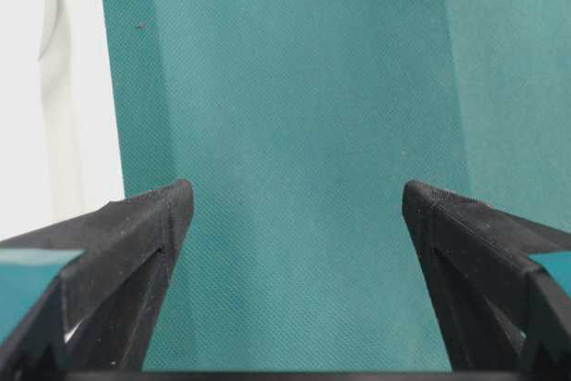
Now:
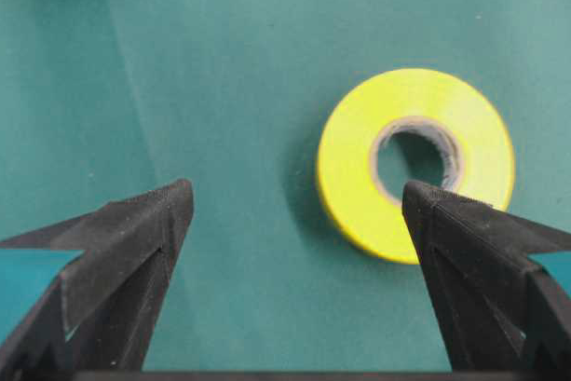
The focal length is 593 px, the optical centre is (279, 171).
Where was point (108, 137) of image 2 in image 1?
[424, 121]
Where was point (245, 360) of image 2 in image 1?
hidden
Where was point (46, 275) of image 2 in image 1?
on the gripper
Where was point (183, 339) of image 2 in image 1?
hidden
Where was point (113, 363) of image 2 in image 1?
on the gripper
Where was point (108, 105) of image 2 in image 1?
[429, 89]
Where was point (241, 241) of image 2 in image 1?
hidden
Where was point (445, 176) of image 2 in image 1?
out of view
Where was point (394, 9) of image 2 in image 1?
out of view
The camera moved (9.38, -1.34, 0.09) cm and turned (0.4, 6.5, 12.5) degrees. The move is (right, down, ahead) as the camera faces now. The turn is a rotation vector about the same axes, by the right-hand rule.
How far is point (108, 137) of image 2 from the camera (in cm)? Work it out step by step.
Same point in image 1: (424, 121)
Lens distortion: small
Without the rotation = (424, 121) rotated by (-0.4, -6.5, -12.5) degrees = (341, 104)
Shift in x = 341 - 108 = 233 px
Pixels from centre = 341 - 279 = 62 px
Depth = (focal length · move right - pixels from centre · move ahead) / shift = (593 · 9.38 - 62 · 0.09) / 233 = (5562.34 - 5.58) / 233 = 5556.76 / 233 = 23.8 cm
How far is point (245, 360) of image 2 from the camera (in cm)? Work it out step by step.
Same point in image 1: hidden, so can't triangulate
Estimated depth ≈ 22.5 cm
